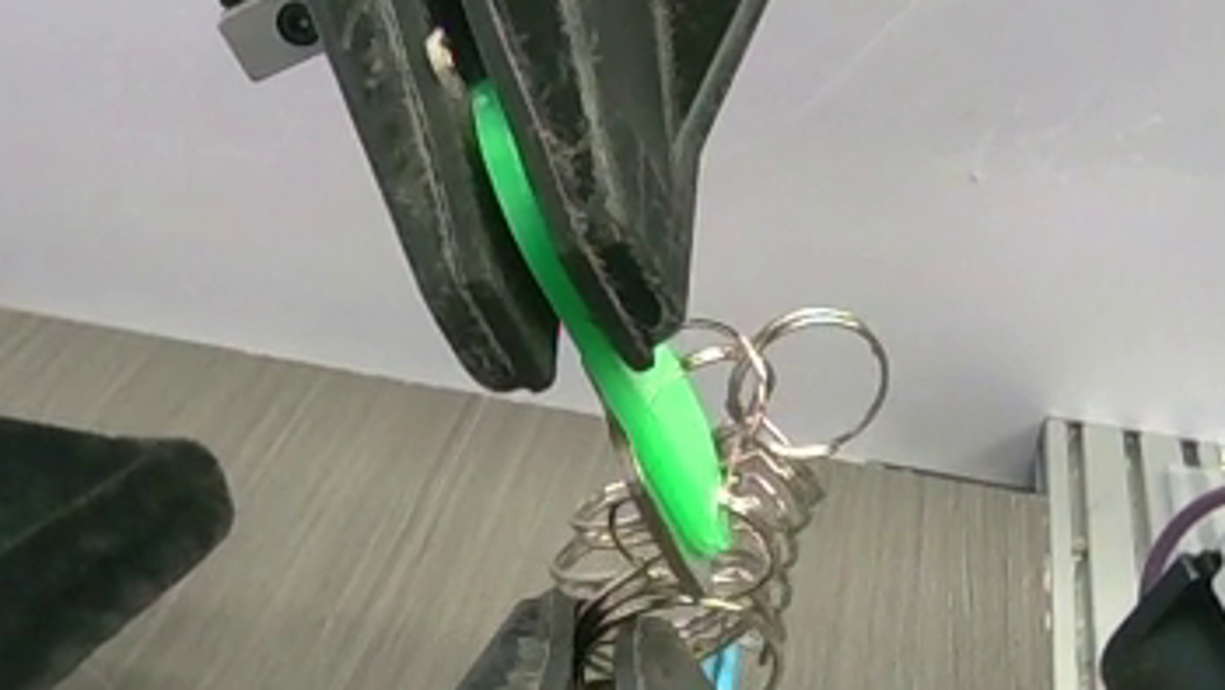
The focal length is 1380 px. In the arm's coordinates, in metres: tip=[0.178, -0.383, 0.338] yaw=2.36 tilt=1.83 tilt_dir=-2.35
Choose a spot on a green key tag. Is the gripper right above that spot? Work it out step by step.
Green key tag: pixel (656, 408)
Going straight down, the gripper lands at: (586, 631)
Offset right in the picture ≈ 0.005 m
Offset up in the picture ≈ -0.016 m, ignoring height (the point only appears above the landing spot because of the viewpoint)
Picture right, in the arm's axes = (cos(yaw), sin(yaw)) = (cos(2.36), sin(2.36)) = (-0.710, 0.704)
Picture up, in the arm's axes = (-sin(yaw), cos(yaw)) = (-0.704, -0.710)
Move = offset right × picture right + offset up × picture up = 0.005 × (-0.710, 0.704) + (-0.016) × (-0.704, -0.710) = (0.008, 0.015) m
New position = tip + move = (0.178, -0.383) + (0.008, 0.015) = (0.186, -0.368) m
Distance to move = √(0.008² + 0.015²) = 0.017 m
Lined up (within 0.02 m)? 0.017 < 0.02, so yes
